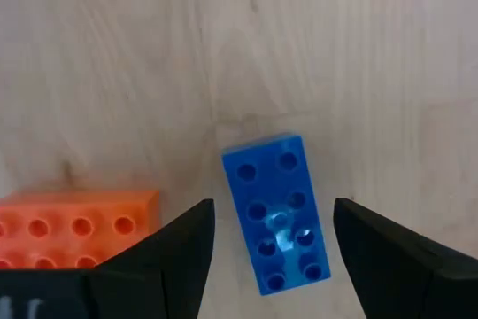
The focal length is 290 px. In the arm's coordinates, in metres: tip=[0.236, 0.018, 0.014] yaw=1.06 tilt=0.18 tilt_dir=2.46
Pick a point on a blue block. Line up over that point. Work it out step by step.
Blue block: pixel (279, 217)
Going straight down, the gripper lands at: (270, 206)
Error right in the picture ≈ 0.004 m
Error up in the picture ≈ -0.005 m
Picture right, in the arm's axes = (cos(yaw), sin(yaw)) = (cos(1.06), sin(1.06)) = (0.489, 0.872)
Picture up, in the arm's axes = (-sin(yaw), cos(yaw)) = (-0.872, 0.489)
Move = error right × picture right + error up × picture up = 0.004 × (0.489, 0.872) + (-0.005) × (-0.872, 0.489) = (0.006, 0.001) m
Goal = tip + move = (0.236, 0.018) + (0.006, 0.001) = (0.242, 0.019) m
Length of the move = √(0.006² + 0.001²) = 0.006 m
Lined up to begin with (within 0.02 m)? 0.006 < 0.02, so yes
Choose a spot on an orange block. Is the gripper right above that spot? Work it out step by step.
Orange block: pixel (72, 225)
Going straight down, the gripper lands at: (270, 206)
Error right in the picture ≈ -0.075 m
Error up in the picture ≈ -0.004 m
Picture right, in the arm's axes = (cos(yaw), sin(yaw)) = (cos(1.06), sin(1.06)) = (0.489, 0.872)
Picture up, in the arm's axes = (-sin(yaw), cos(yaw)) = (-0.872, 0.489)
Move = error right × picture right + error up × picture up = -0.075 × (0.489, 0.872) + (-0.004) × (-0.872, 0.489) = (-0.033, -0.067) m
Goal = tip + move = (0.236, 0.018) + (-0.033, -0.067) = (0.203, -0.049) m
Length of the move = √((-0.033)² + (-0.067)²) = 0.075 m
Lined up (within 0.02 m)? 0.075 ≥ 0.02, so no
